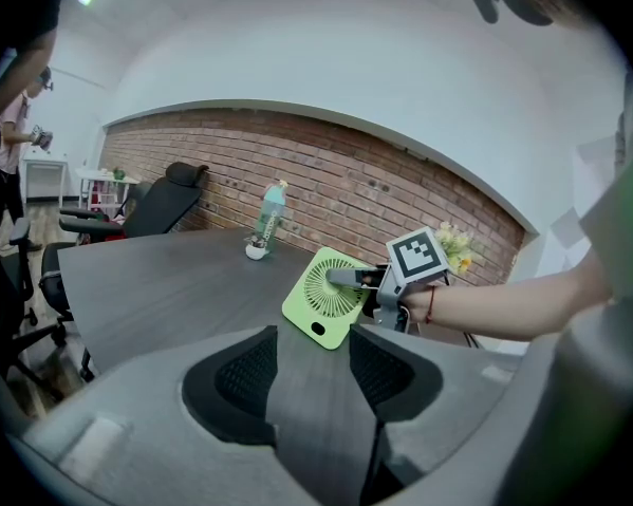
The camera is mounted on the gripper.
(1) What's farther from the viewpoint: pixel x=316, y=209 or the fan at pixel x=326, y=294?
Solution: pixel x=316, y=209
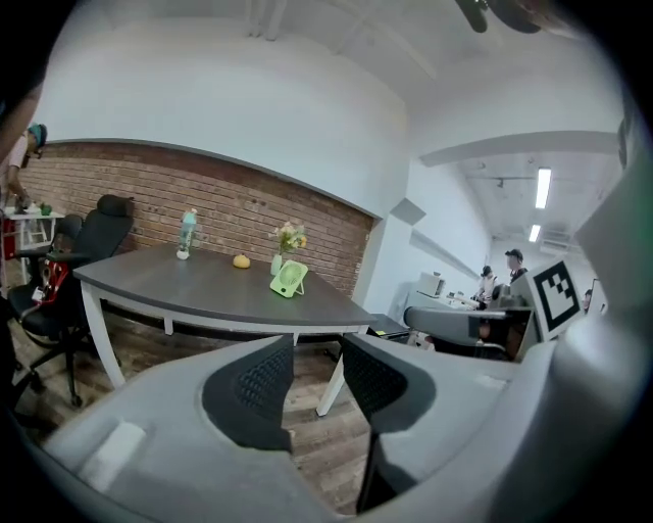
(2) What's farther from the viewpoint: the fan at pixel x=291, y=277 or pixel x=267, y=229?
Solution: pixel x=267, y=229
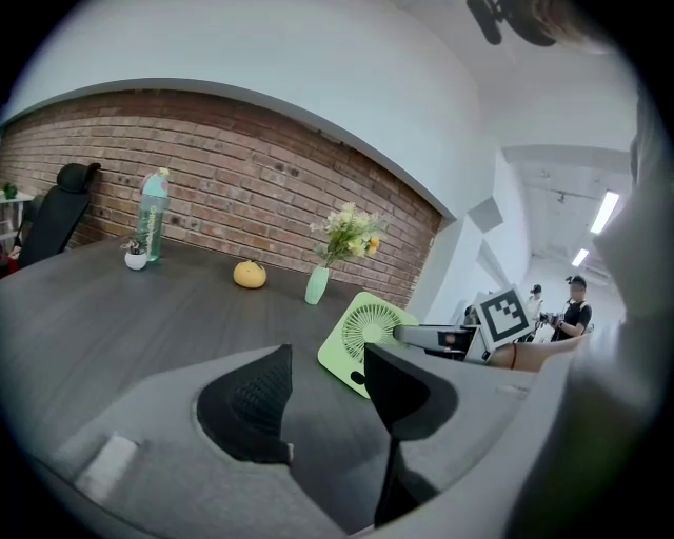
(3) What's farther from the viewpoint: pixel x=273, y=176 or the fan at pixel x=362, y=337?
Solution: pixel x=273, y=176
